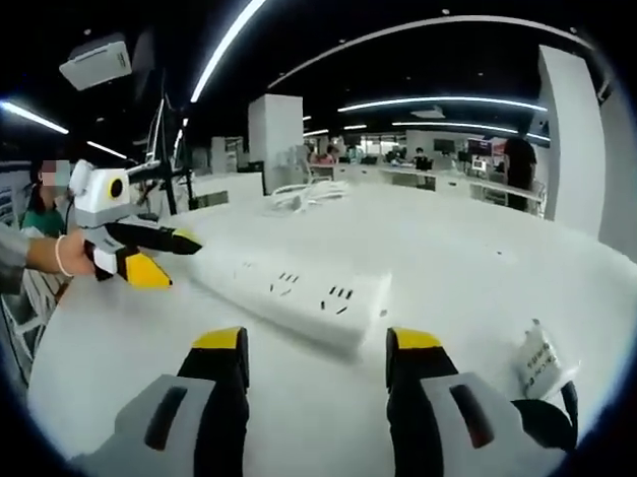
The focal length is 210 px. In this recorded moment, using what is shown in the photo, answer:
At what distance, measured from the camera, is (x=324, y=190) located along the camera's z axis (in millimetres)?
596

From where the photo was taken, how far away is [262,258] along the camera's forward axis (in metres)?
0.205

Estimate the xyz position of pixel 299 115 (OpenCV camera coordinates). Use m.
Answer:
(-0.457, -2.950, 4.514)

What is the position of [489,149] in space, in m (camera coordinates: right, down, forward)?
(3.658, -1.899, 3.210)

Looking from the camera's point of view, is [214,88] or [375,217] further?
[214,88]

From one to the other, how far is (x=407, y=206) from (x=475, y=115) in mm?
5389

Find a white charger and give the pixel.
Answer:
(537, 362)

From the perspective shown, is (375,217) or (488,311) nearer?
(488,311)

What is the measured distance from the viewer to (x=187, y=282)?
0.211 m

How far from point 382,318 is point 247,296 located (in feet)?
0.371

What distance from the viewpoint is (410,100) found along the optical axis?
369.9 centimetres

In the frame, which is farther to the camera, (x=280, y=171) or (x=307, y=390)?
(x=280, y=171)

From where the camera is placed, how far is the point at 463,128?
3768 mm

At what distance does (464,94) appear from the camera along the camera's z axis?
2886mm

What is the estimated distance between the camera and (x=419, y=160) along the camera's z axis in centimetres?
277.2

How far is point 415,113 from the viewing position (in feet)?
13.947

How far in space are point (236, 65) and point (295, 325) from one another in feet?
13.969

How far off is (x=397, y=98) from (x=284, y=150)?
2.836m
